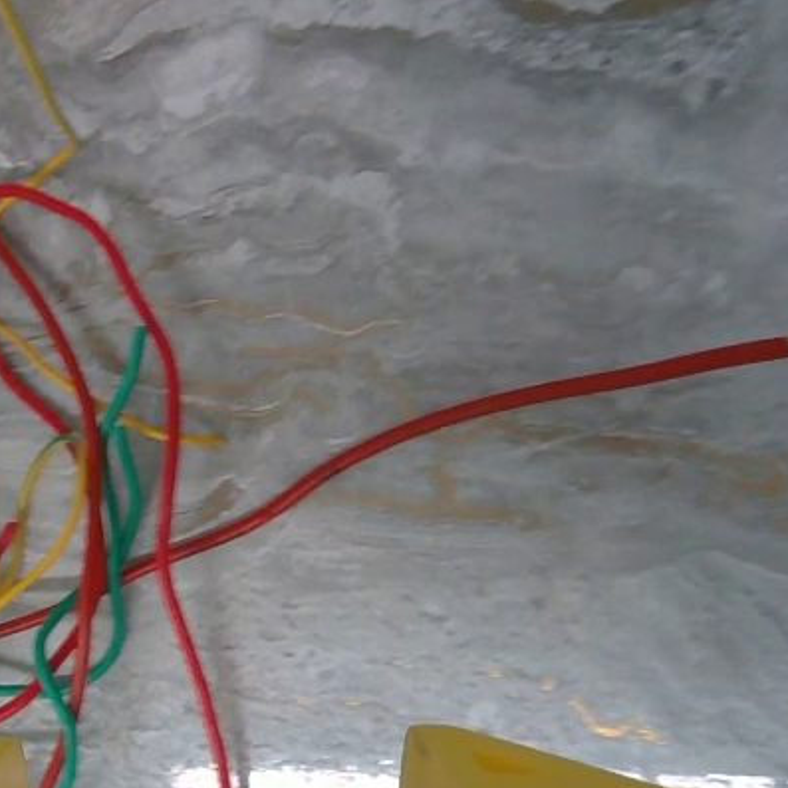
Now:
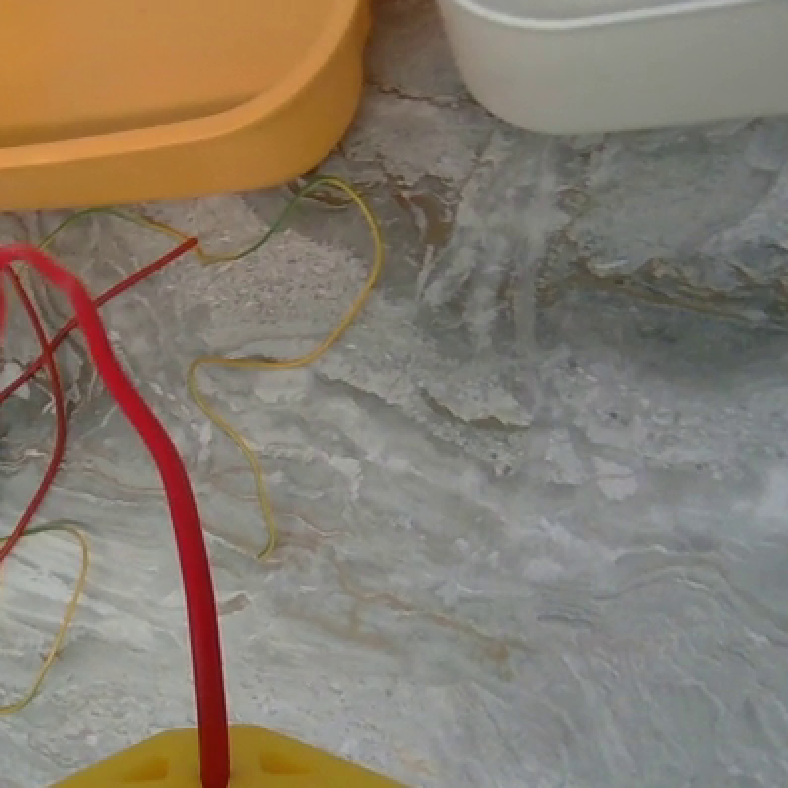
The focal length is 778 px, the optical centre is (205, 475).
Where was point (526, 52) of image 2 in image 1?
out of view
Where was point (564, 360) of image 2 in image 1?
out of view
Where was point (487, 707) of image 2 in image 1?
[755, 596]
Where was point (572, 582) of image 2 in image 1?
out of view
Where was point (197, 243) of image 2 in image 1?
out of view
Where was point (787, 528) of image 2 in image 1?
out of view
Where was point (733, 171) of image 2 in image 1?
out of view
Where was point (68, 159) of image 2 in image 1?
out of view
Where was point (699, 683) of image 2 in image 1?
out of view
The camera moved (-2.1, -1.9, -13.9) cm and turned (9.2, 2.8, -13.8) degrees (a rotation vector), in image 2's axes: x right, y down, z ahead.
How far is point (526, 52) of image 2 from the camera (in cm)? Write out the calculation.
Same point in image 1: out of view, so can't triangulate
Depth by eye ≈ 22.9 cm
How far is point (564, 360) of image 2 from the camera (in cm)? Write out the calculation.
Same point in image 1: out of view, so can't triangulate
Depth by eye ≈ 27.0 cm
